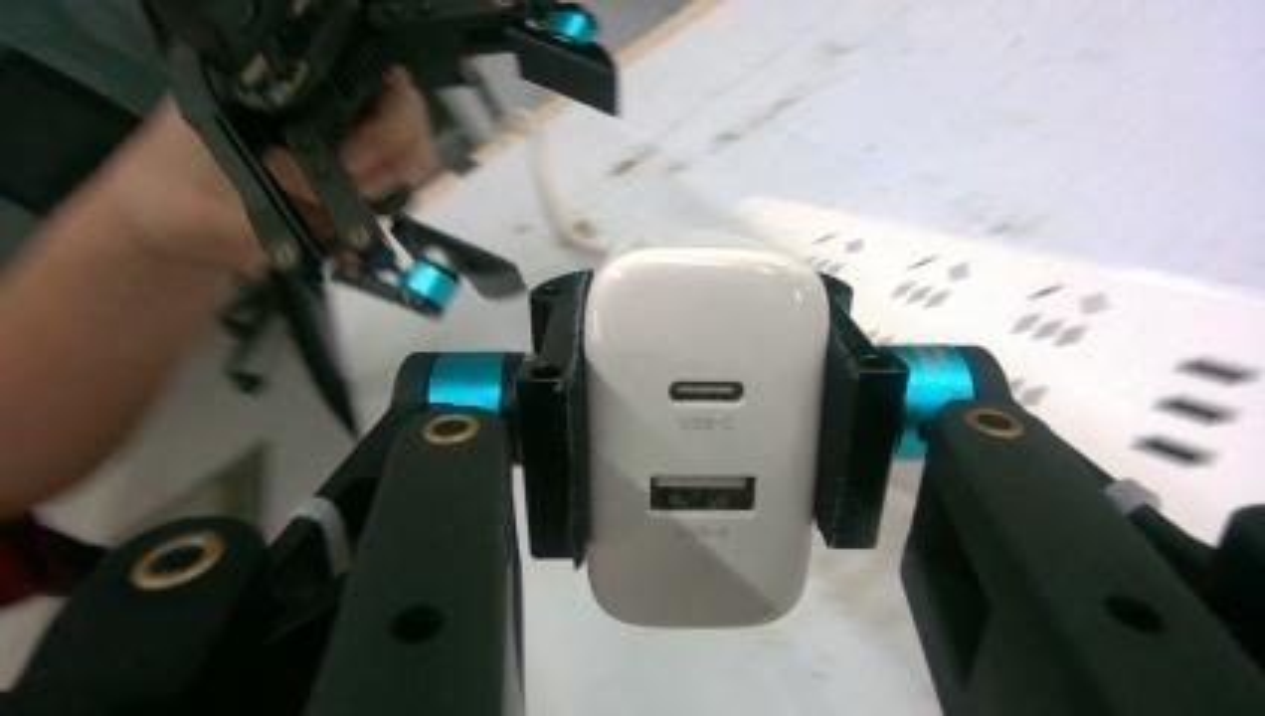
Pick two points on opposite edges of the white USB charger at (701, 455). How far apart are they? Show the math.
Real size ≈ 5.7 cm
Edges: (696, 624), (709, 248)
Size in pixels = √((709 - 696)² + (624 - 248)²) = 376 px
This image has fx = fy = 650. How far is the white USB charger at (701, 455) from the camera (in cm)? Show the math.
Depth = focal length · real size / size in pixels = 650 · 5.7 / 376 = 9.9 cm
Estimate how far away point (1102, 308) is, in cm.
19.4
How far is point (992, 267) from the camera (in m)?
0.220
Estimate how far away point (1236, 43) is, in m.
0.283
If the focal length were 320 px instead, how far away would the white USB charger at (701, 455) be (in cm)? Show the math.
Depth = focal length · real size / size in pixels = 320 · 5.7 / 376 = 4.9 cm
